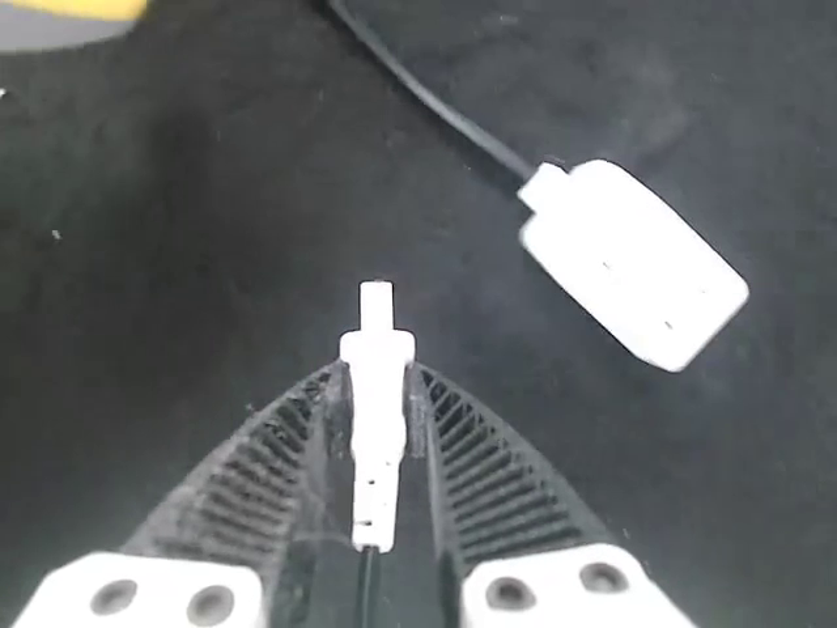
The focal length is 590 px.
To fit around the white outlet socket, the fingers should spread 3.3 cm.
From where the picture was taken, the white two-prong plug is about 12.0 cm away.
The maximum extent of the white outlet socket is roughly 6.2 cm.
Measured from the camera, the white outlet socket is 14.9 cm away.
